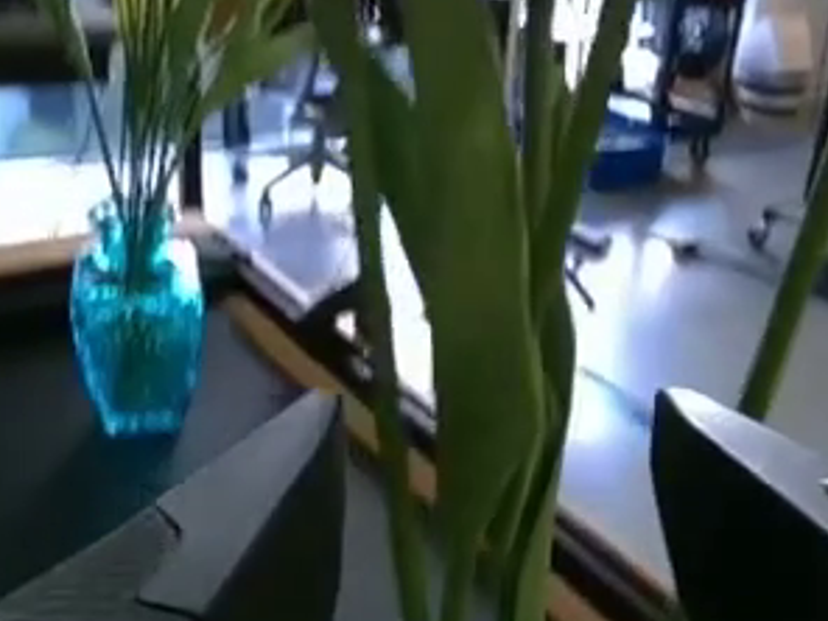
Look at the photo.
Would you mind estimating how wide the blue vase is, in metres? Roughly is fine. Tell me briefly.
Close to 0.07 metres.
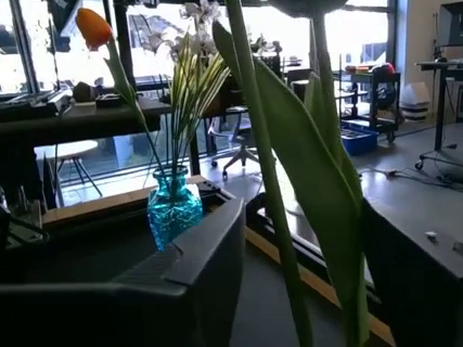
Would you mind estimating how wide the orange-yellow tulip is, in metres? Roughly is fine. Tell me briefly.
Close to 0.03 metres.
